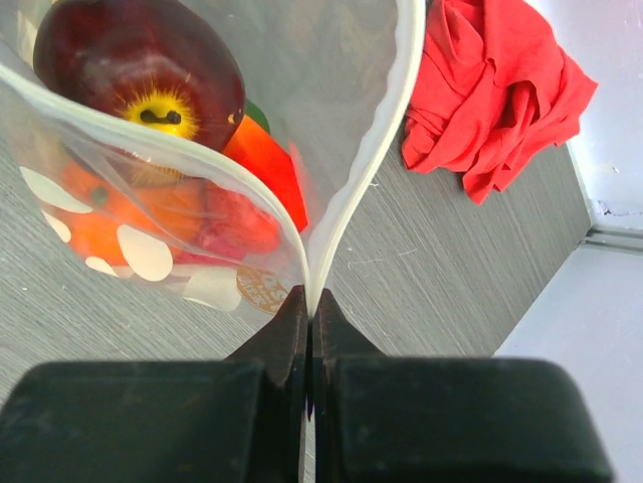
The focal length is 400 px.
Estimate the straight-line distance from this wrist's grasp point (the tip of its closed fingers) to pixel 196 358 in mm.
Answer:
243

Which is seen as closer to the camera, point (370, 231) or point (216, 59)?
point (216, 59)

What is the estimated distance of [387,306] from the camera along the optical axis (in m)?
0.454

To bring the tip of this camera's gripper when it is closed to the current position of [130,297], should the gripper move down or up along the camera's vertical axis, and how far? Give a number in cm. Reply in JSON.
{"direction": "down", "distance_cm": 2.3}

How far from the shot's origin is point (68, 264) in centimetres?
29.2

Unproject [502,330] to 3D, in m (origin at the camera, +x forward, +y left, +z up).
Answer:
(0.571, -0.272, -0.123)

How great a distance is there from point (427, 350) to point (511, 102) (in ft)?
0.992

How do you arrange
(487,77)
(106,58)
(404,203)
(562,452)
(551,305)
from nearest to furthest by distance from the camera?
(562,452) → (106,58) → (487,77) → (404,203) → (551,305)

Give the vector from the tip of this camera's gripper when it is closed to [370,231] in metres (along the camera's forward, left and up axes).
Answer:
(0.275, -0.060, 0.033)

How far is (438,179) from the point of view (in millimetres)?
460

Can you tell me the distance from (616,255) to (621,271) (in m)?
0.037

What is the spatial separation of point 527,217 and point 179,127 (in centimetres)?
53.9

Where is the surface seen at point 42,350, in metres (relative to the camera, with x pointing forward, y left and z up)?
(0.293, 0.205, -0.078)

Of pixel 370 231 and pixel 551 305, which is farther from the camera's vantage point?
pixel 551 305

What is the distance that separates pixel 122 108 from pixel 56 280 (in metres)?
0.212

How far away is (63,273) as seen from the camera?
0.292m

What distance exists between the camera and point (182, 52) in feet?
0.443

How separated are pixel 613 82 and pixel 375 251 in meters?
0.392

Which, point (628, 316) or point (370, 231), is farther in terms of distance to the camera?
point (628, 316)

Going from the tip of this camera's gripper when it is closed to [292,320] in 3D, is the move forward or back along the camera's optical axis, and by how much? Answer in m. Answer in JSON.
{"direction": "back", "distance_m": 0.043}

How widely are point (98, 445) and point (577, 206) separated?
2.386 feet

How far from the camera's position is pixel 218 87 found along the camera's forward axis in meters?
0.145

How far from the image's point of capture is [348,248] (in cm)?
41.4

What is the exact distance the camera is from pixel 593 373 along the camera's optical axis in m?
0.525

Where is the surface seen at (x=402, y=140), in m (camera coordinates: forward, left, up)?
(0.426, -0.093, 0.114)

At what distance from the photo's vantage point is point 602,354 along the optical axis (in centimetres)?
53.7

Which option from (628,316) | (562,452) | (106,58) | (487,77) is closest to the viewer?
(562,452)
